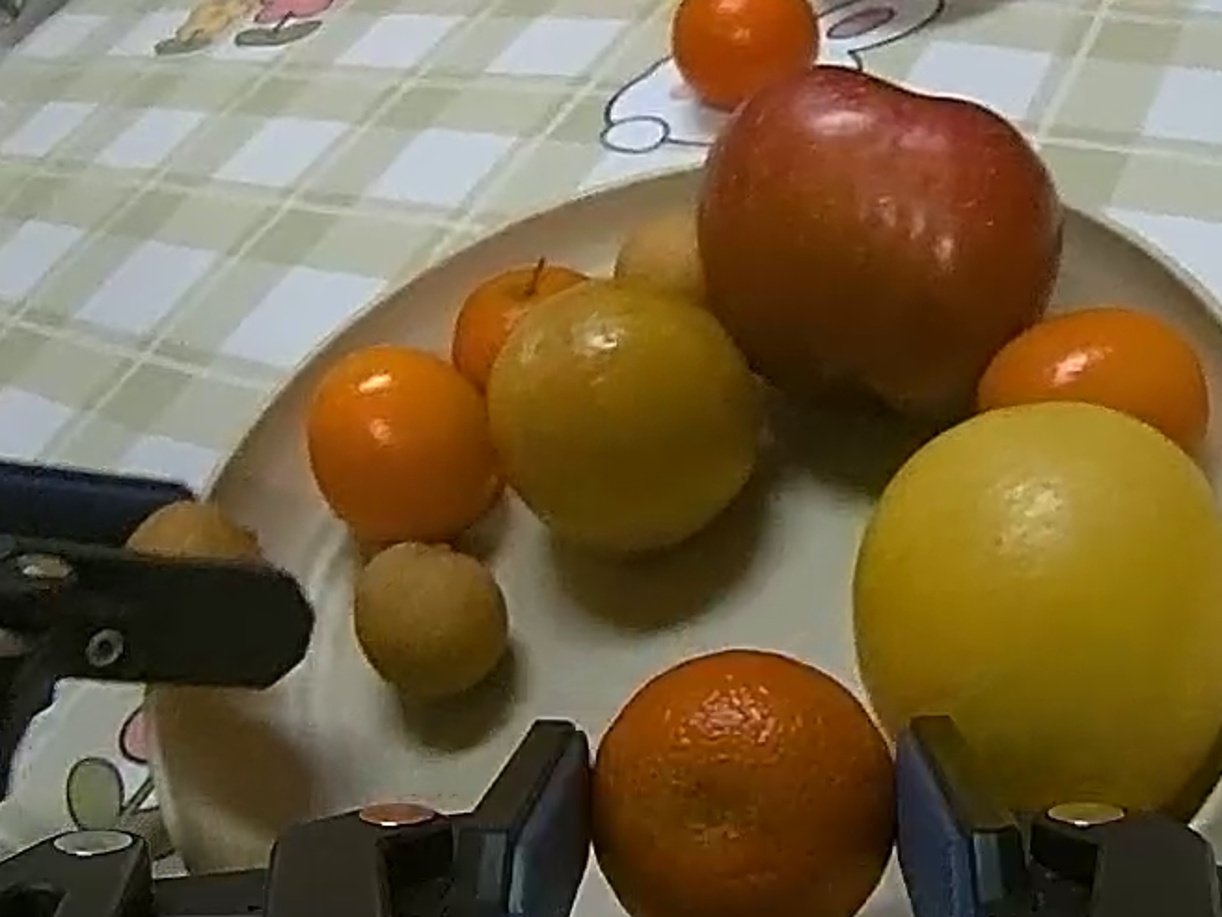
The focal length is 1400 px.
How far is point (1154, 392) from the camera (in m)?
0.218
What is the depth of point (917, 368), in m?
0.237
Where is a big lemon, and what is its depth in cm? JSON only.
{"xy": [1049, 567], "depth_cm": 17.2}
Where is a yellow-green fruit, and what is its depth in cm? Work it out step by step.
Position in the image: (624, 407)
Opposite edges: (560, 292), (683, 538)
Apparent size = √((683 − 560)² + (538 − 292)²) = 275 px
Physical size ≈ 4.7 cm
Distance from the camera = focal length × physical size ÷ apparent size = 1400 × 4.7 ÷ 275 = 23.9 cm
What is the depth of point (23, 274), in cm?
39.1
